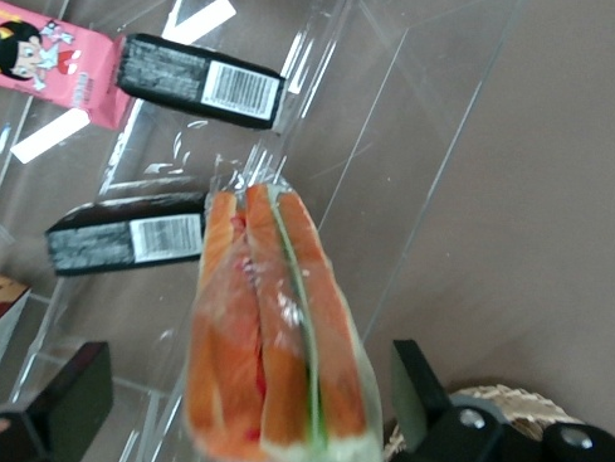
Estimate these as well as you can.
### Locate the sandwich with one point. It may not be in the frame, in which case answer n/a.
[272, 335]

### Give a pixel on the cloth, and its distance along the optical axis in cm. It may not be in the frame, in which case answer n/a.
n/a

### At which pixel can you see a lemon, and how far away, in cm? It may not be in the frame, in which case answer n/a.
n/a

